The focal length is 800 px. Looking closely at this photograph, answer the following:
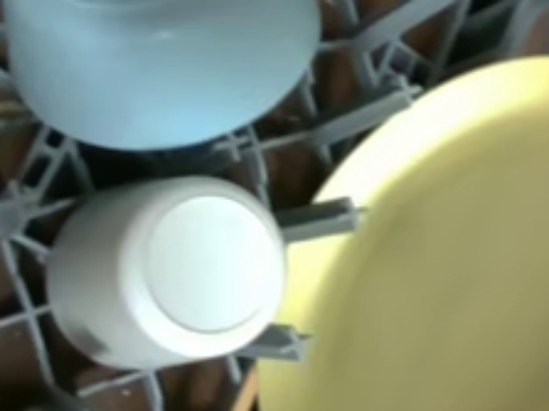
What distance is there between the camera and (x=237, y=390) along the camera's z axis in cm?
34.5

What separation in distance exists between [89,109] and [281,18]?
71mm

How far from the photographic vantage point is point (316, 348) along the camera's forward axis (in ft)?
1.08

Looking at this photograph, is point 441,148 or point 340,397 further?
point 441,148

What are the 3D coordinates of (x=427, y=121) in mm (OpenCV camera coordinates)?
(65, -36, 340)

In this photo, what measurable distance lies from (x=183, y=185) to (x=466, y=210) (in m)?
0.12

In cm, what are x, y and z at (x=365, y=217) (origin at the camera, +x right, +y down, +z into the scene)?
(4.0, 0.5, 34.7)

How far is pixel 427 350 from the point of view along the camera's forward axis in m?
0.30

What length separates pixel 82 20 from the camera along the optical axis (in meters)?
0.25

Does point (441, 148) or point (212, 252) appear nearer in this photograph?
point (212, 252)

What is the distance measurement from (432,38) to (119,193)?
21.0 cm

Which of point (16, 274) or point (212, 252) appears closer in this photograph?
point (212, 252)

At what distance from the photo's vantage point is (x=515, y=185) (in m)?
0.31

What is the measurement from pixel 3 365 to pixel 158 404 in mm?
66

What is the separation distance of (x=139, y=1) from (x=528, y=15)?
0.20 metres

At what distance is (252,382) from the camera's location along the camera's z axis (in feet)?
1.13

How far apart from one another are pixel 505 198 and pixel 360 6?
0.14 meters

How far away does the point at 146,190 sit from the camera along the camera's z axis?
0.26m

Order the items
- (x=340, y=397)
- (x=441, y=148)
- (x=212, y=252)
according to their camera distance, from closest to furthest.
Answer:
(x=212, y=252), (x=340, y=397), (x=441, y=148)

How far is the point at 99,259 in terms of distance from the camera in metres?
0.26

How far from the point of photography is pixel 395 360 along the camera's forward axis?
1.010 feet

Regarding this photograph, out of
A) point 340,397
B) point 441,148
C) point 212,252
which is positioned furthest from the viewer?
point 441,148

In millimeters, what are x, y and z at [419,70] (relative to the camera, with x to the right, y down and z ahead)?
(74, -69, 408)
